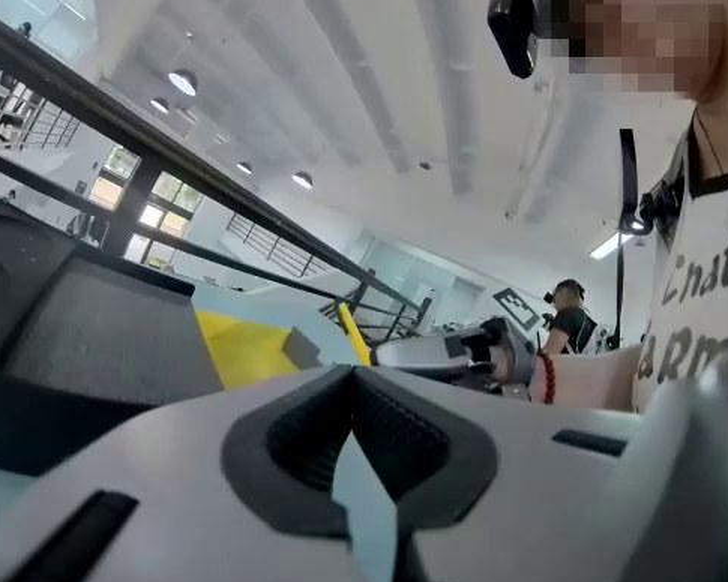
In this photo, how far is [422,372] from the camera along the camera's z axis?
6.88 inches

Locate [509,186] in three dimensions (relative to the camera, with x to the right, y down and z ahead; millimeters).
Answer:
(2573, -1744, 3353)

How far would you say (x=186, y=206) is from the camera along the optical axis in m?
5.929

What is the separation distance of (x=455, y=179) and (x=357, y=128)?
7.245 feet

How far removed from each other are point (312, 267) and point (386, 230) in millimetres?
2078

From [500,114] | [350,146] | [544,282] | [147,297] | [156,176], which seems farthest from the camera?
[350,146]

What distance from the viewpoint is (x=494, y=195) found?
3827 mm

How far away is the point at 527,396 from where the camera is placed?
16.8 centimetres

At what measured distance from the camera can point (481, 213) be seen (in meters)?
4.249

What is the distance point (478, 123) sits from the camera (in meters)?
2.466

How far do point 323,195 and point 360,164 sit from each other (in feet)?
4.291

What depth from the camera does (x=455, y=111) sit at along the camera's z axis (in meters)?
2.463

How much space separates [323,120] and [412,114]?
198.6cm

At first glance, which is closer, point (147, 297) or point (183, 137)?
point (147, 297)

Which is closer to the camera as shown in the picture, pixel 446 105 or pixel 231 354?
pixel 231 354

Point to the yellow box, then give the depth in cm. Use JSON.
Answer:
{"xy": [246, 341], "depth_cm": 35.3}

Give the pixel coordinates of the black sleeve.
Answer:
[36, 314]

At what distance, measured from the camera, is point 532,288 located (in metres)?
3.762

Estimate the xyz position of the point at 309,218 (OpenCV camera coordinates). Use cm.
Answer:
(-145.8, -195.4, 580.6)
